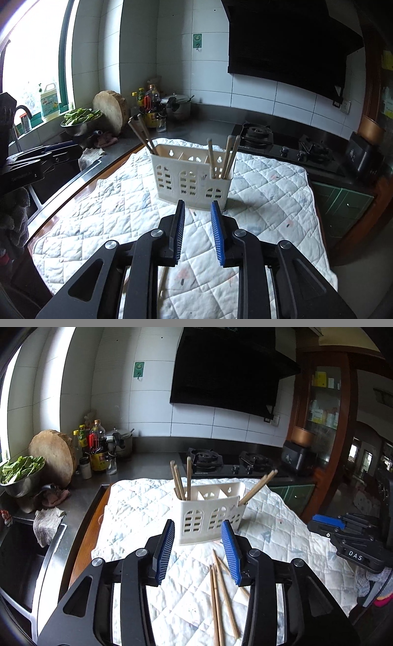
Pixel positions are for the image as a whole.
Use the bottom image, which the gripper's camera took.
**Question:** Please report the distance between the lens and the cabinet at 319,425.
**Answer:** 98.6 cm.

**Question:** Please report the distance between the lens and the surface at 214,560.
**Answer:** 33.6 cm.

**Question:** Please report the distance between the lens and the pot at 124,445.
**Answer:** 77.4 cm.

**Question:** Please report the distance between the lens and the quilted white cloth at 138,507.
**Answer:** 48.2 cm.

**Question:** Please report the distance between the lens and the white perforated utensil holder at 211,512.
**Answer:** 34.0 cm.

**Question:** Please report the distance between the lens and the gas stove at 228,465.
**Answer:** 103.9 cm.

